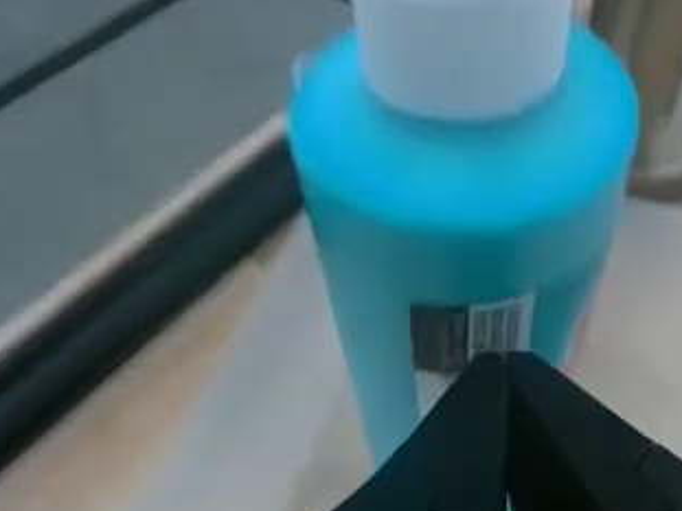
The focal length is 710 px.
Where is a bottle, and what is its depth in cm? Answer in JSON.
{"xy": [468, 106], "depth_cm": 10.1}
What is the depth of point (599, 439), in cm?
7.5
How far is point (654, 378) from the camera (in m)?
0.225
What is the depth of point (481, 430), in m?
0.076
